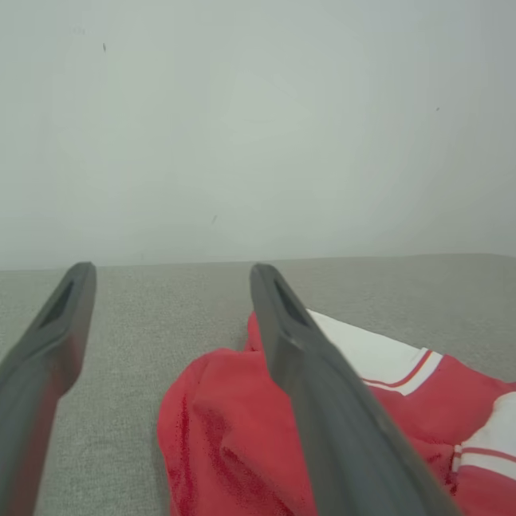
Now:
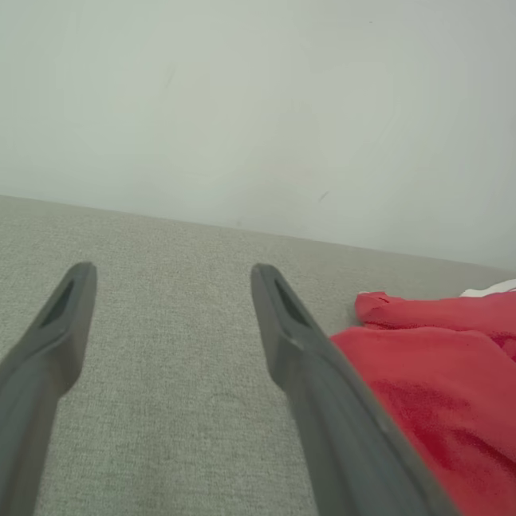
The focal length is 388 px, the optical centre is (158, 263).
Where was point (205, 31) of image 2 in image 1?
[66, 89]
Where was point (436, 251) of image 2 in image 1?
[320, 250]
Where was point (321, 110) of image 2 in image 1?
[189, 144]
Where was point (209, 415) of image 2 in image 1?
[82, 466]
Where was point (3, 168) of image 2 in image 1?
out of view
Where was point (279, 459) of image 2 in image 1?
[148, 494]
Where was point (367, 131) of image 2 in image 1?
[233, 156]
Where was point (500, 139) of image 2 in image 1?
[348, 146]
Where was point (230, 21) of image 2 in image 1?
[88, 77]
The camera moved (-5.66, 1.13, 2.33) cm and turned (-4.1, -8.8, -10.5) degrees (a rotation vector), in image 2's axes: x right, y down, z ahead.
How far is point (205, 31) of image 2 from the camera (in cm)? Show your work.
In image 1: (66, 89)
Lens distortion: small
Corrected for the turn = (66, 89) rotated by (4.1, 8.8, 10.5) degrees = (161, 49)
Parallax in x = 161 - 205 = -44 px
Pixels from centre = 161 - 158 = 3 px
Depth = (focal length × move right - pixels from centre × move ahead) / parallax = (388 × (-5.66) - 3 × 2.33) / (-44) = (-2196.08 - 6.99) / (-44) = -2203.07 / (-44) = 50.1 cm
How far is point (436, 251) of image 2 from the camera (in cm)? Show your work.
In image 1: (320, 250)
Lens distortion: too large to triangulate
Estimated depth ≈ 63.8 cm
